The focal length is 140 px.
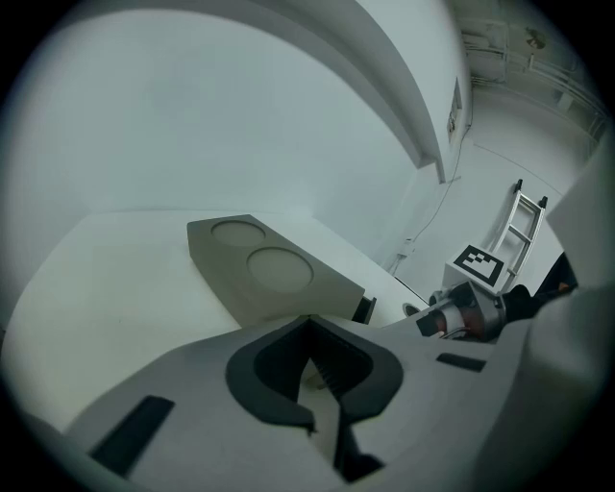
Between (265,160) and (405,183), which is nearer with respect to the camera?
(265,160)

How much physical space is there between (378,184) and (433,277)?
1.670m

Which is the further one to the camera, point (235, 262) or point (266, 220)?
point (266, 220)

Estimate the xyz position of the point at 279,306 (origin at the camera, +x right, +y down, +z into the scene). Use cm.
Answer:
(-2.7, 5.7, 13.0)

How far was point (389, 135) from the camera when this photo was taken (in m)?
0.606

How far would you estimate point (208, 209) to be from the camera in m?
0.373

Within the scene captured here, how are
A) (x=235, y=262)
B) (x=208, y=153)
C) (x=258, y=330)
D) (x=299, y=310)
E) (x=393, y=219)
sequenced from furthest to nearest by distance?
(x=393, y=219) > (x=208, y=153) > (x=235, y=262) > (x=299, y=310) > (x=258, y=330)

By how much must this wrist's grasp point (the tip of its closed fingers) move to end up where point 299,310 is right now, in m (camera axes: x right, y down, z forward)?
(-0.016, 0.009, 0.021)

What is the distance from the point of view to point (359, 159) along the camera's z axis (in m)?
0.597

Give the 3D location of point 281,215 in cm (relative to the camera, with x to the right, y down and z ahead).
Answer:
(-9.5, -10.8, 50.8)

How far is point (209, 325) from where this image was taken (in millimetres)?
140

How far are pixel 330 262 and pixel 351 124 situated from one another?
0.555 meters

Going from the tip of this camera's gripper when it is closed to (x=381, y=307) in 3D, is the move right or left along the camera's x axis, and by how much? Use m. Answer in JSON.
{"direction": "right", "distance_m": 0.139}

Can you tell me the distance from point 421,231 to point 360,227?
1255 millimetres

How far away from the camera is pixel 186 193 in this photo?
31.6 centimetres

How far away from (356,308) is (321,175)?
516 mm

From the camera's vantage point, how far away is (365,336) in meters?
0.070

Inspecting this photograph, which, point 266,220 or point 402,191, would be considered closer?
point 266,220

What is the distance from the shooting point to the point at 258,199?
1.479ft

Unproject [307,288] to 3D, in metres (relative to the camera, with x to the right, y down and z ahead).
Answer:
(0.000, 0.046, 0.153)

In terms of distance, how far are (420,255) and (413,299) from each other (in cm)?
177.3

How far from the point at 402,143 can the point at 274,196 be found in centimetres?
87.9

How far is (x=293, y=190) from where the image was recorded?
50.6cm

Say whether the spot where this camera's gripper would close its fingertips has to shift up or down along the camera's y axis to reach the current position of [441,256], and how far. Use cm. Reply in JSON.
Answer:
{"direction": "down", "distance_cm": 7.7}

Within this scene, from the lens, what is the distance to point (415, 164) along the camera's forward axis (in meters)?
0.937

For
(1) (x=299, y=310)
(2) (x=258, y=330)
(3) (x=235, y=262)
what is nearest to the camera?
(2) (x=258, y=330)

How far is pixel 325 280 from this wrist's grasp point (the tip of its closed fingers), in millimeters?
67
